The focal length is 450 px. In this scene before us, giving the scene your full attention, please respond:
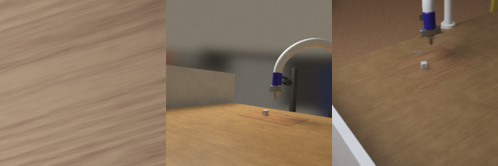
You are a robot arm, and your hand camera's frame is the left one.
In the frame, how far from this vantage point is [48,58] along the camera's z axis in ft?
0.669

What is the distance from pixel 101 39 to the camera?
0.675 ft

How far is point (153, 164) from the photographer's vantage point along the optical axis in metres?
0.236

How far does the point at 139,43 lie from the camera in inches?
8.27

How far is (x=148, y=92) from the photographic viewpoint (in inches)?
8.68
